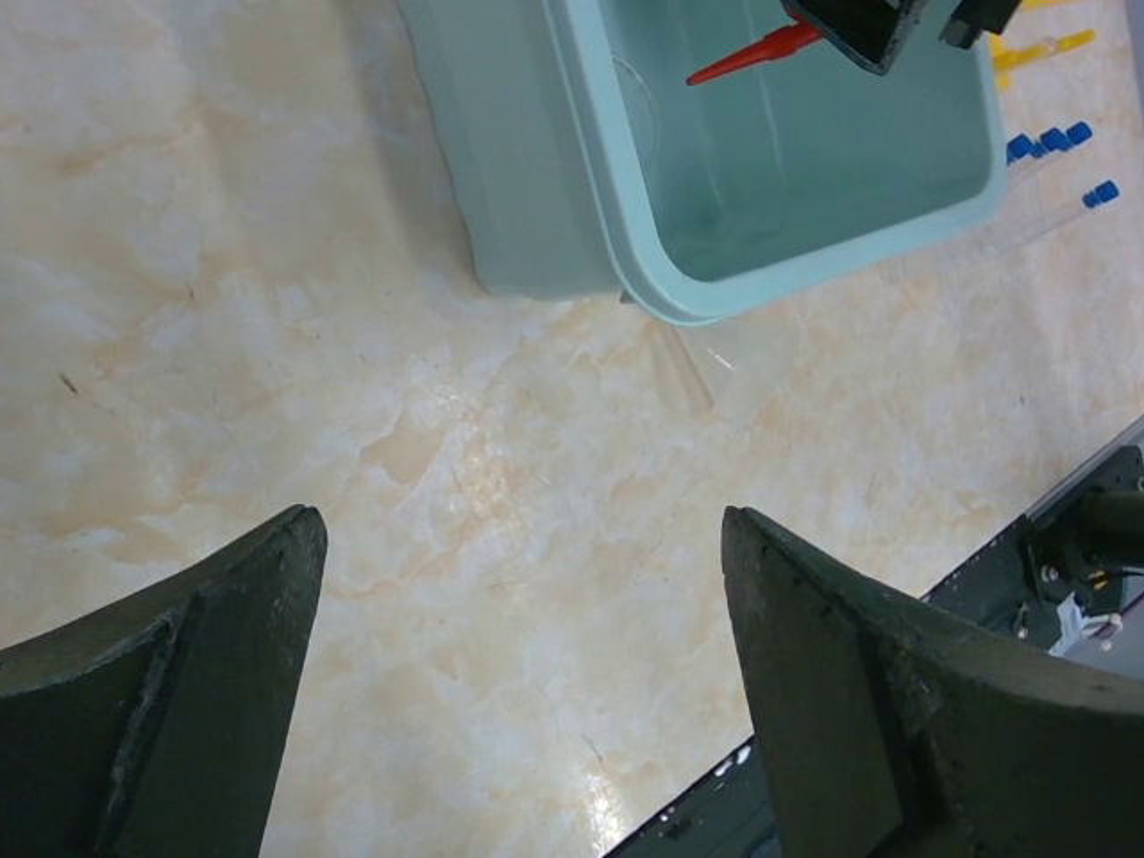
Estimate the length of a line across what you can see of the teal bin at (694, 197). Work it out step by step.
True span ≈ 23.7 cm
Edge pixels: (449, 162), (1003, 162)
Span in the image = 1003 − 449 = 554 px
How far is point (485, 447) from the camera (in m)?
0.368
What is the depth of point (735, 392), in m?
0.449
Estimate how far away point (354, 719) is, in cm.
33.8
